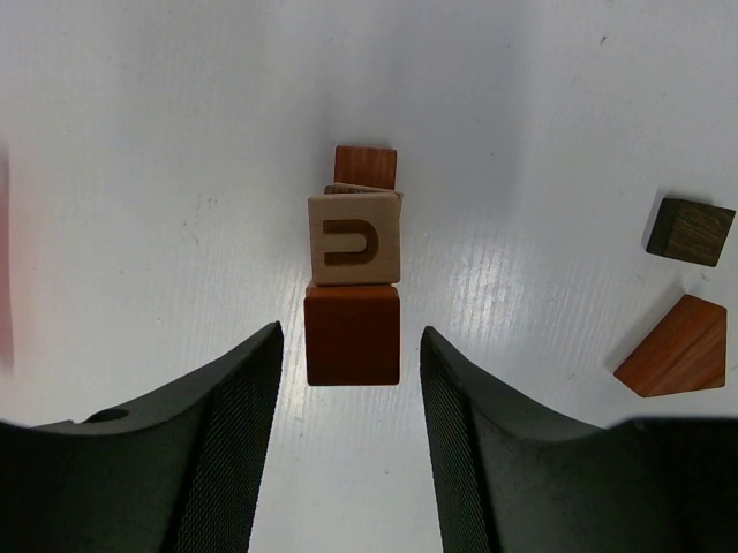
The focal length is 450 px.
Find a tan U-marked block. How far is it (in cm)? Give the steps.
Position in the image: (354, 227)
Opposite edges: (353, 194), (355, 284)
Size in the image = √((355 - 353)² + (284 - 194)²) = 90 px
Physical size ≈ 3.0 cm
Distance = focal length × physical size / size in the image = 450 × 3.0 / 90 = 15.0 cm
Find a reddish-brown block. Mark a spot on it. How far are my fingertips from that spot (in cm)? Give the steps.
Where the fingertips would meet: at (349, 333), depth ≈ 14.9 cm
Reddish-brown block: at (352, 322), depth ≈ 14.1 cm
Ahead = object depth - fingertip depth = 14.1 - 14.9 = -0.8 cm
Right of the fingertips ≈ 0.1 cm
Down from the fingertips ≈ -0.4 cm
Distance = √(ahead² + right² + down²) = √((-0.8)² + 0.1² + (-0.4)²) = 0.9 cm
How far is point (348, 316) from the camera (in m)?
0.141
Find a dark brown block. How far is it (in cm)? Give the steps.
Position in the image: (690, 229)
Opposite edges: (684, 261), (696, 203)
Size in the image = √((696 - 684)² + (261 - 203)²) = 59 px
Physical size ≈ 2.9 cm
Distance = focal length × physical size / size in the image = 450 × 2.9 / 59 = 22.1 cm
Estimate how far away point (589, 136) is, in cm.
22.7
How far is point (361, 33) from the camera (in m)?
0.217
